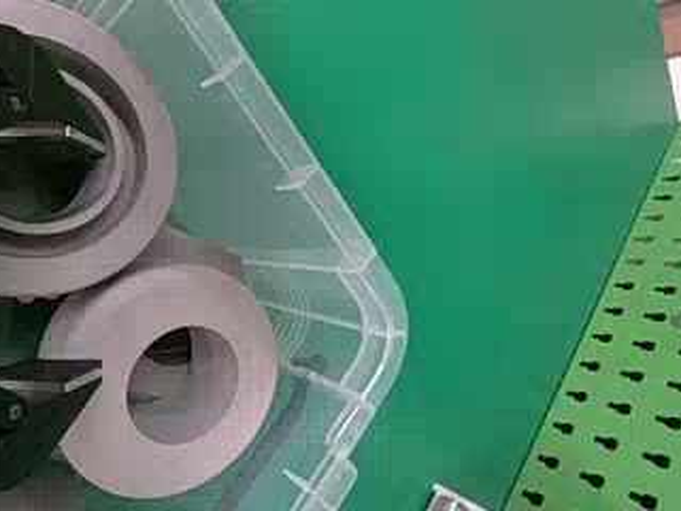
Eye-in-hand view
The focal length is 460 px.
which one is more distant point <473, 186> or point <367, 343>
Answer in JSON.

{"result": "point <473, 186>"}

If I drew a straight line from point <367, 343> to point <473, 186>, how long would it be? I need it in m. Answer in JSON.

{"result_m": 0.328}

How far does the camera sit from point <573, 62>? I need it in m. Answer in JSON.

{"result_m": 0.628}

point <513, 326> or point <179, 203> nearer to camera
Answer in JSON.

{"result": "point <179, 203>"}

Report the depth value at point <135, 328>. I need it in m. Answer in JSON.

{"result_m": 0.175}

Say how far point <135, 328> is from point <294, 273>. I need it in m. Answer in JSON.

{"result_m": 0.088}

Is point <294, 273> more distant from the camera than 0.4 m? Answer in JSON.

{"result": false}

